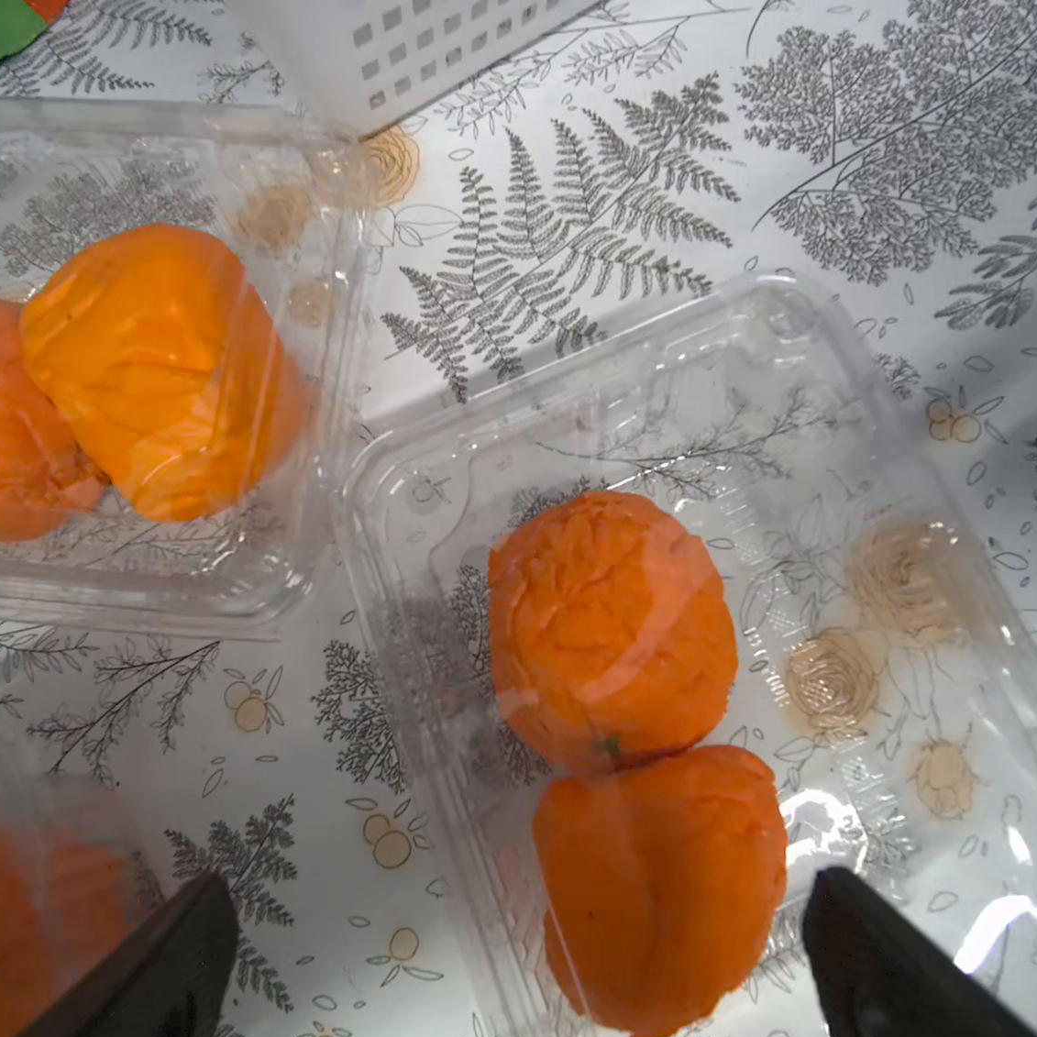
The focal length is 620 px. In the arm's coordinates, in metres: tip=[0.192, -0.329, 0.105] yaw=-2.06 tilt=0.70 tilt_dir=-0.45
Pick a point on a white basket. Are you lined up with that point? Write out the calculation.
White basket: at (366, 59)
Going straight down, the gripper lands at: (523, 803)
Gap right in the picture ≈ -0.048 m
Gap up in the picture ≈ 0.216 m
Picture right, in the arm's axes = (cos(yaw), sin(yaw)) = (cos(-2.06), sin(-2.06)) = (-0.470, -0.883)
Picture up, in the arm's axes = (-sin(yaw), cos(yaw)) = (0.883, -0.470)
Move = gap right × picture right + gap up × picture up = -0.048 × (-0.470, -0.883) + 0.216 × (0.883, -0.470) = (0.213, -0.059) m
New position = tip + move = (0.192, -0.329) + (0.213, -0.059) = (0.405, -0.388) m
Distance to move = √(0.213² + (-0.059)²) = 0.221 m
Lined up (within 0.02 m)? 0.221 ≥ 0.02, so no
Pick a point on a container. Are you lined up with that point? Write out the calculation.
Container: at (726, 414)
Going straight down, the gripper lands at: (523, 803)
Gap right in the picture ≈ 0.069 m
Gap up in the picture ≈ 0.115 m
Picture right, in the arm's axes = (cos(yaw), sin(yaw)) = (cos(-2.06), sin(-2.06)) = (-0.470, -0.883)
Picture up, in the arm's axes = (-sin(yaw), cos(yaw)) = (0.883, -0.470)
Move = gap right × picture right + gap up × picture up = 0.069 × (-0.470, -0.883) + 0.115 × (0.883, -0.470) = (0.069, -0.115) m
New position = tip + move = (0.192, -0.329) + (0.069, -0.115) = (0.261, -0.444) m
Distance to move = √(0.069² + (-0.115)²) = 0.134 m
Lined up (within 0.02 m)? 0.134 ≥ 0.02, so no
